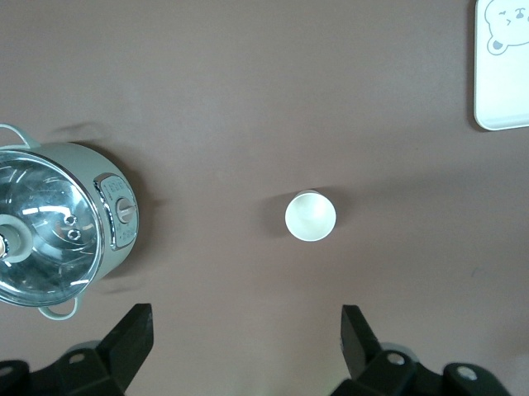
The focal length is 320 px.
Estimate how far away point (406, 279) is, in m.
0.595
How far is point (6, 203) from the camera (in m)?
0.514
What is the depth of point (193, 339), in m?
0.646
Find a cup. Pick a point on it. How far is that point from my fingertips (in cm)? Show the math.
Where the fingertips would meet: pixel (247, 322), depth ≈ 16.4 cm
Cup: pixel (311, 214), depth ≈ 54.0 cm
Forward = object depth − fingertip depth = 54.0 − 16.4 = 37.6 cm
Right of the fingertips ≈ 8.4 cm
Down from the fingertips ≈ -4.1 cm
Total distance = √(forward² + right² + down²) = √(37.6² + 8.4² + (-4.1)²) = 38.7 cm
